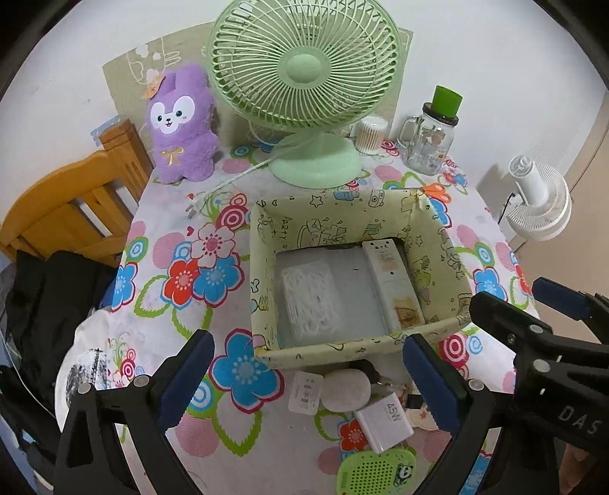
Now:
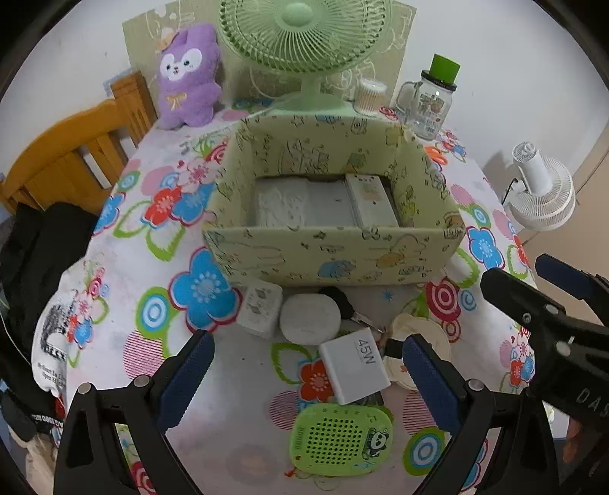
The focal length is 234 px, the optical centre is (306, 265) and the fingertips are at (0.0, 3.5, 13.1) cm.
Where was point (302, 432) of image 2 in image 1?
[345, 475]
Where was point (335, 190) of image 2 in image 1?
[352, 258]
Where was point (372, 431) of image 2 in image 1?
[400, 466]
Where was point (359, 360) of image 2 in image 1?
[388, 419]
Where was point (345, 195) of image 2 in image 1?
[362, 263]
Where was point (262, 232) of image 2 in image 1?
[312, 354]
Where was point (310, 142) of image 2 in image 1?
[328, 220]
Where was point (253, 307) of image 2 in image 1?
[302, 398]
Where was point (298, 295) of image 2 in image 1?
[333, 372]
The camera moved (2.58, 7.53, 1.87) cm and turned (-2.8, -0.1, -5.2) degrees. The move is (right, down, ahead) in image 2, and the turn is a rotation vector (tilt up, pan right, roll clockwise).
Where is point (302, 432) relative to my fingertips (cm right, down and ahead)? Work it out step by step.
Match in image 1: (345, 475)
Lens distortion: too large to triangulate
Depth by eye: about 16.2 cm
Right of the camera: about -0.4 cm
Down from the camera: about 14.1 cm
Offset = (right, down, depth) - fingertips = (-0.4, 14.1, 16.2) - (0.0, 3.5, 13.1) = (-0.4, 10.6, 3.1) cm
If I closed now, would that point be between the fingertips? no
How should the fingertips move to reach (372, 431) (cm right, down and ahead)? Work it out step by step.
Match in image 1: (400, 466)
Lens distortion: too large to triangulate
Depth by eye: about 16.3 cm
Right of the camera: about 5.8 cm
Down from the camera: about 14.6 cm
Offset = (right, down, depth) - fingertips = (5.8, 14.6, 16.3) - (0.0, 3.5, 13.1) = (5.8, 11.1, 3.2) cm
If I closed now, would that point be between the fingertips? no
